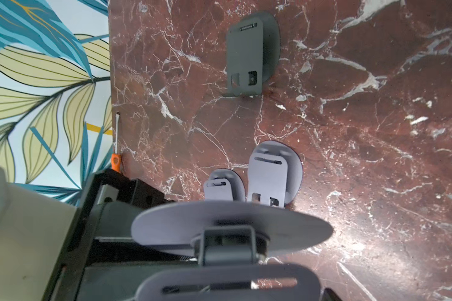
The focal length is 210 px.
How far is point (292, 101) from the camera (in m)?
0.260
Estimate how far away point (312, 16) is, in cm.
23.1
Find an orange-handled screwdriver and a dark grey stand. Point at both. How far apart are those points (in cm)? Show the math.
Orange-handled screwdriver: at (116, 153), depth ≈ 54.1 cm
Dark grey stand: at (250, 57), depth ≈ 26.3 cm
Gap across the image ≈ 35.0 cm
Depth gap = 54.1 - 26.3 = 27.8 cm
Total distance = √(gap across the image² + depth gap²) = √(35.0² + 27.8²) = 44.7 cm
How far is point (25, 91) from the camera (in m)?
0.459
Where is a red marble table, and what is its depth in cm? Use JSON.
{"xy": [417, 159], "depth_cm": 20.1}
